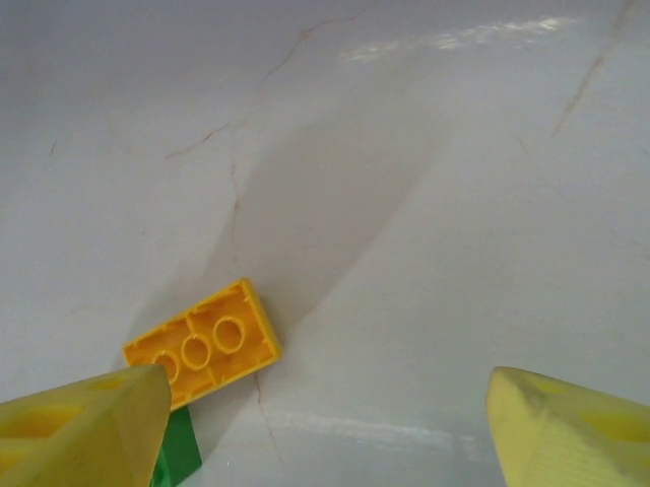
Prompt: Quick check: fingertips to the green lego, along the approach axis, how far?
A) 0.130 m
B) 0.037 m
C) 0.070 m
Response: B

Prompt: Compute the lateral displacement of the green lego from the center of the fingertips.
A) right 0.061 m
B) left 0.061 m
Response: B

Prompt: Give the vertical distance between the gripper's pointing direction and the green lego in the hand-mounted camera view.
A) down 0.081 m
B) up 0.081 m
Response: A

